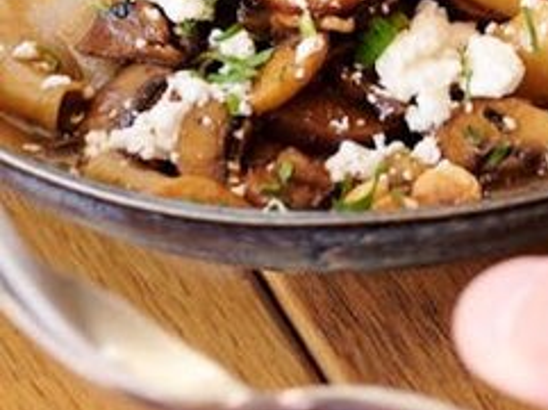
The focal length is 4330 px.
How wide does the hand have to open to take the crumbled goat cheese at (444, 67) (m)? Roughly is fine.
Around 0.03 m

